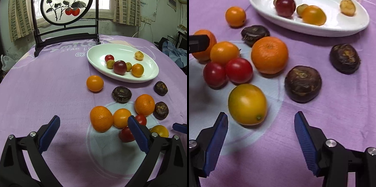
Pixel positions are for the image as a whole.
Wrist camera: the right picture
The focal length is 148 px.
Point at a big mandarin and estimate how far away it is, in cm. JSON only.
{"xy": [269, 54], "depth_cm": 16.1}
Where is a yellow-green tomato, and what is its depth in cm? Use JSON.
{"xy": [246, 104], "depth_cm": 12.3}
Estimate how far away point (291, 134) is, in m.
0.135
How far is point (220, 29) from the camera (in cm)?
25.1
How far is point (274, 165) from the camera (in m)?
0.116
